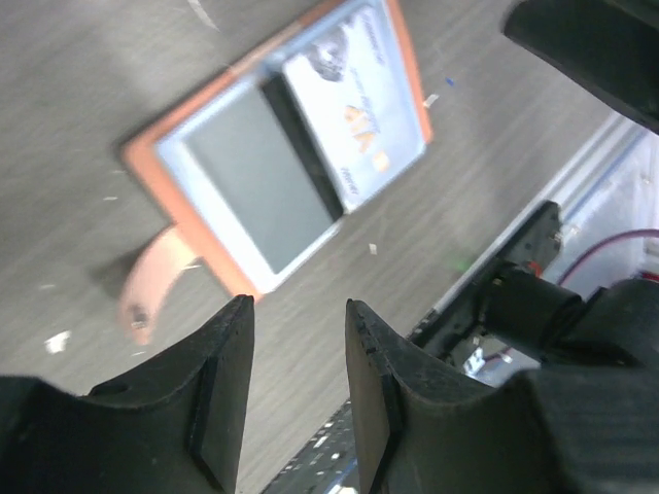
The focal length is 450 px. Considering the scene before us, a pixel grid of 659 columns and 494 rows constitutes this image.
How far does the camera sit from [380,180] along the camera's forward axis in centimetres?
25.3

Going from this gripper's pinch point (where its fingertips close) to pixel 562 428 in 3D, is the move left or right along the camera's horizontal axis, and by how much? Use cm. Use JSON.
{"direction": "right", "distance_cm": 2.8}

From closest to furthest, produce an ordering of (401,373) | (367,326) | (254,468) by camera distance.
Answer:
(401,373)
(367,326)
(254,468)

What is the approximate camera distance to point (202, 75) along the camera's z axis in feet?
0.611

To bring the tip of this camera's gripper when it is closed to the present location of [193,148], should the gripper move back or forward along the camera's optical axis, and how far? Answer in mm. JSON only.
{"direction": "forward", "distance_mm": 35}

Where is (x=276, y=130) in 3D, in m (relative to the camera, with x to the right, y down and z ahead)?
(-0.025, -0.053, 0.203)

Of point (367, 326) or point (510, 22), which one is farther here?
point (510, 22)

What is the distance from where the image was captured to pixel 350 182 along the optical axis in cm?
24.0

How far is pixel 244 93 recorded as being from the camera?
189mm

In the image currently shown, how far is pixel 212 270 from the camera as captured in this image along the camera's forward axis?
22.1 centimetres

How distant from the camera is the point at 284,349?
273 millimetres

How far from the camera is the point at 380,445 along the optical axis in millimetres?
80

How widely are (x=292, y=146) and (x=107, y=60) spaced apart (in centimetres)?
8.5

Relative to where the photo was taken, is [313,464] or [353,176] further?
[313,464]

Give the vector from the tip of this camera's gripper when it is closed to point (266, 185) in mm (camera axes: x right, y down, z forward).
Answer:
(-19, -48, 61)

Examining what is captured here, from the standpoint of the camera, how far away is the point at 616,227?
0.528m

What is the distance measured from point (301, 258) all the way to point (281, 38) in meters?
0.108

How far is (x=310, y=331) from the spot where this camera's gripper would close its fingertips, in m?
0.137

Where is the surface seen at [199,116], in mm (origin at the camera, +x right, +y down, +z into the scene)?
(-54, -54, 182)

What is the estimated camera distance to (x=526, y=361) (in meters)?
0.466

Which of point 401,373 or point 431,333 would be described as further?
point 431,333

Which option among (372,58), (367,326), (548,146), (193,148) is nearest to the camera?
(367,326)

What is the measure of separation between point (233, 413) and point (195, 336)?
21 mm

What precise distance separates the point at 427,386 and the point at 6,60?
0.550ft

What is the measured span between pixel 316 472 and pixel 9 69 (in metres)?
0.319

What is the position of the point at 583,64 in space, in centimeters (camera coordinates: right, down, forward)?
(10.1, -7.3, 18.2)
